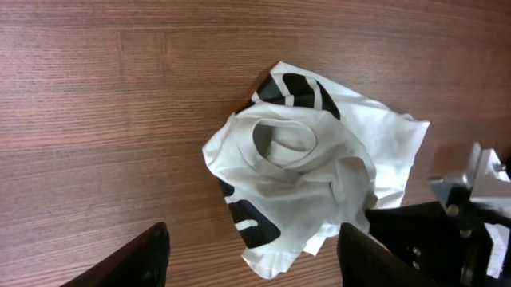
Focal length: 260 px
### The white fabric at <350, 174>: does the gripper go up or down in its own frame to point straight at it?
Down.

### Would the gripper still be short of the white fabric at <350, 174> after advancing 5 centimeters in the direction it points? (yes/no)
Yes.

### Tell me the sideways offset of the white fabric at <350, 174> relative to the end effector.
8.3 centimeters to the right.

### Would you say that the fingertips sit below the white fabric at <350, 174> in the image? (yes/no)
Yes.

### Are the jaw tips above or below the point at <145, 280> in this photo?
Above.

